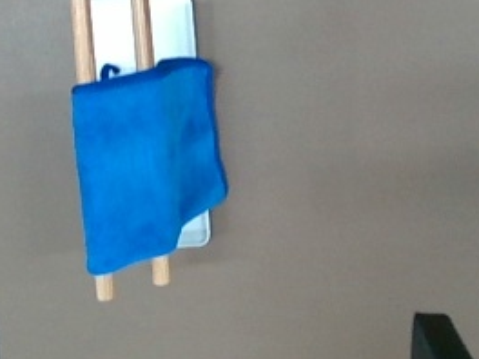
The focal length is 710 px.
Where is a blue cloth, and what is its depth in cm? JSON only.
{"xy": [153, 173], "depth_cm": 56.1}
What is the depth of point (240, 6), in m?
0.661
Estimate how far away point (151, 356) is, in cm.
69.0
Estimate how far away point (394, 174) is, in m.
0.667
